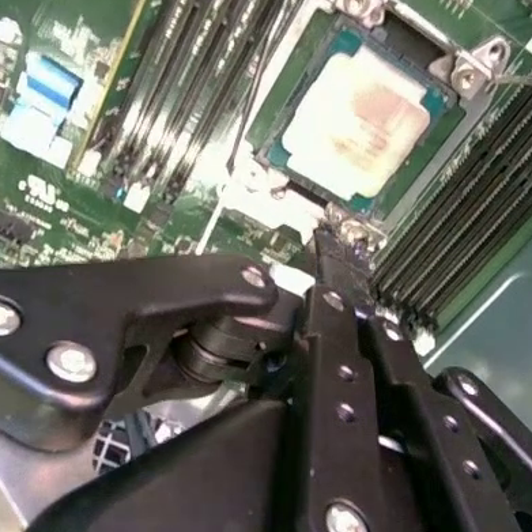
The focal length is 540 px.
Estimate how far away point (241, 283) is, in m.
0.111
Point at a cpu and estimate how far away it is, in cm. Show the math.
Position in the image: (359, 117)
Endpoints: (311, 191), (402, 58)
Apparent span = √((402 - 311)² + (191 - 58)²) = 161 px
Real span ≈ 5.6 cm
Depth = focal length × real span / apparent span = 540 × 5.6 / 161 = 18.8 cm
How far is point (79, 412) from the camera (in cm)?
6.7
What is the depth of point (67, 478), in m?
0.069
